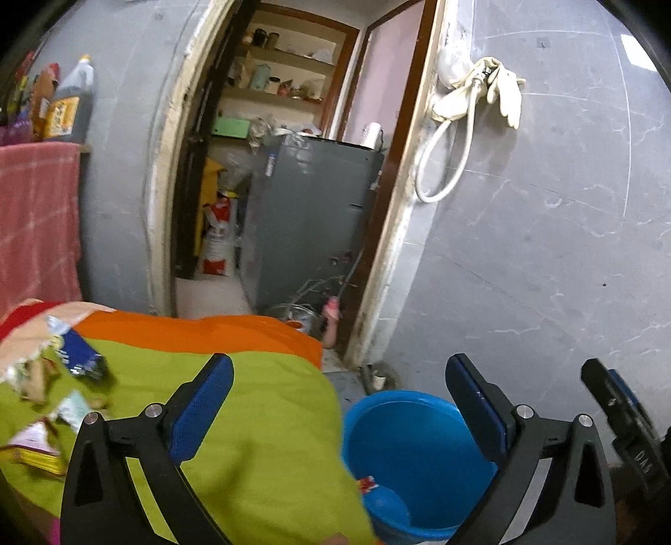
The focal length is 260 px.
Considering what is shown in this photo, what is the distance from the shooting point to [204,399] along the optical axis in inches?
3.15

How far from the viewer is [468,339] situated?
0.671 m

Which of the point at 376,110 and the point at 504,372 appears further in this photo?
the point at 376,110

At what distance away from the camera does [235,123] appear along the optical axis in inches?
52.91

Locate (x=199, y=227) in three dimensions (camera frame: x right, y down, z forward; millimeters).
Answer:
(-826, -336, 1366)

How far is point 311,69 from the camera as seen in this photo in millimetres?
1470

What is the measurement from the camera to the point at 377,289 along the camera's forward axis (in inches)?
35.48

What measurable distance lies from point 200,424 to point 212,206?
1.524 metres

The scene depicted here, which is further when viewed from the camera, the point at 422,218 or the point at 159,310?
the point at 422,218

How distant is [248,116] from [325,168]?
104.0cm

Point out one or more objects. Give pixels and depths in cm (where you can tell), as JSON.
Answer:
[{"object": "blue packet", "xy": [79, 356]}, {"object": "cloth", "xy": [251, 419], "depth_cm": 18.4}, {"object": "bucket", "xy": [419, 406], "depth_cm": 39.0}]

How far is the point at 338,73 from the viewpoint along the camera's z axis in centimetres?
146.8

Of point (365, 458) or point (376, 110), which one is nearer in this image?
point (365, 458)

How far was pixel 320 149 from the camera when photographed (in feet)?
3.120

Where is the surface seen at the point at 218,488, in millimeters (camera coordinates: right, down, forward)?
(-81, 140, 119)

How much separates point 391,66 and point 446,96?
0.866 m

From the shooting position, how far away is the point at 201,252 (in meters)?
1.428

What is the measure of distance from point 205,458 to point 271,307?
95.5cm
